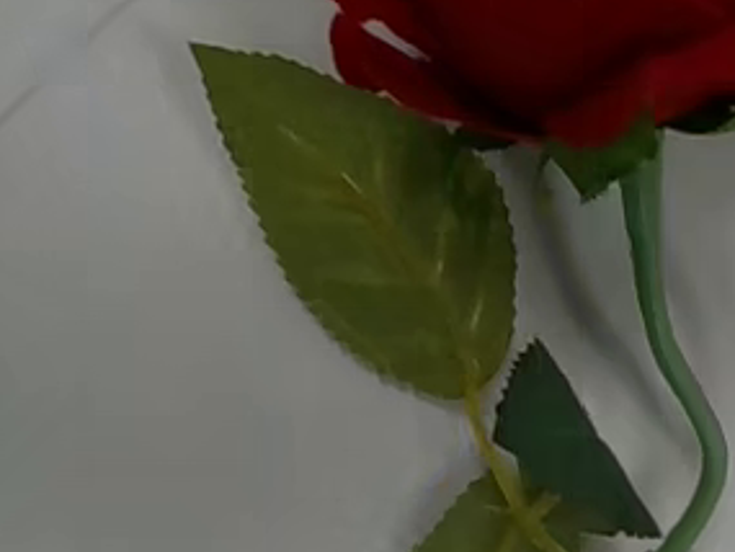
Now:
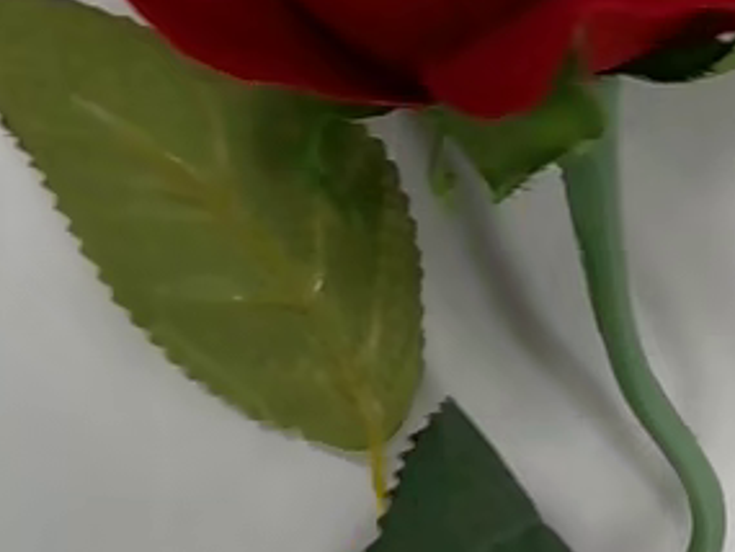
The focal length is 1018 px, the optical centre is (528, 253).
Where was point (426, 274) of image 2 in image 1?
[519, 267]
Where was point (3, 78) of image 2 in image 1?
[233, 113]
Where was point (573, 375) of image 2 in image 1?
[618, 353]
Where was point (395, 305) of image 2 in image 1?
[493, 291]
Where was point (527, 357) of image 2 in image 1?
[585, 338]
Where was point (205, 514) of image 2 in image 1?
[336, 445]
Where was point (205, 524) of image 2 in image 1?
[335, 453]
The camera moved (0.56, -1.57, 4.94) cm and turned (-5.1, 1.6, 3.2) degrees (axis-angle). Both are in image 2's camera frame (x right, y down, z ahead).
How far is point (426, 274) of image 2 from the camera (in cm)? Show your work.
Match in image 1: (519, 267)
Lens distortion: small
Without the rotation = (519, 267) rotated by (5.1, -1.6, -3.2) degrees = (489, 178)
Shift in y = 178 - 274 = -96 px
Pixels from centre = 178 - 253 = -75 px
Depth = (focal length * move down - pixels from centre * move ahead) / shift = (1018 * (-1.57) - (-75) * 4.94) / (-96) = (-1598.26 - (-370.5)) / (-96) = -1227.76 / (-96) = 12.8 cm
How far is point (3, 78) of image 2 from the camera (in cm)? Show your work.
Match in image 1: (233, 113)
Lens distortion: small
Without the rotation = (233, 113) rotated by (5.1, -1.6, -3.2) degrees = (187, 36)
Shift in x = 187 - 3 = 184 px
Pixels from centre = 187 - 528 = -341 px
Depth = (focal length * move right - pixels from centre * move ahead) / shift = (1018 * 0.56 - (-341) * 4.94) / 184 = (570.08 - (-1684.54)) / 184 = 2254.62 / 184 = 12.3 cm
